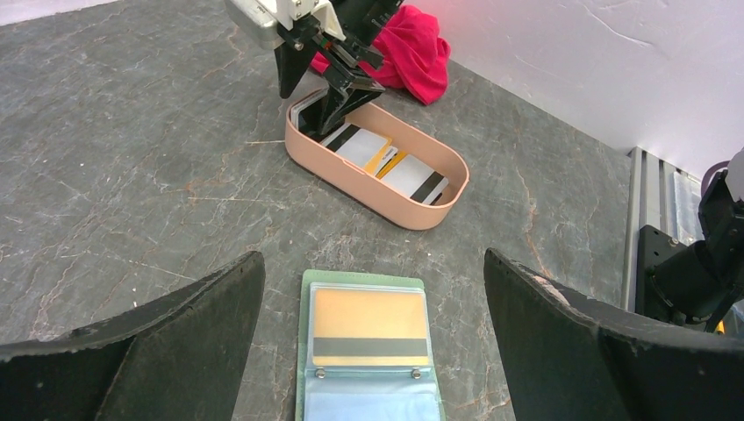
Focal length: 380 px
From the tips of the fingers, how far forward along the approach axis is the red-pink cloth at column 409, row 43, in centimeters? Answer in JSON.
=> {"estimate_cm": 38.9}
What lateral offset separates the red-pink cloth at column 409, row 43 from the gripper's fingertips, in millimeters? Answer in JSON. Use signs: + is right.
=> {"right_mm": 44}
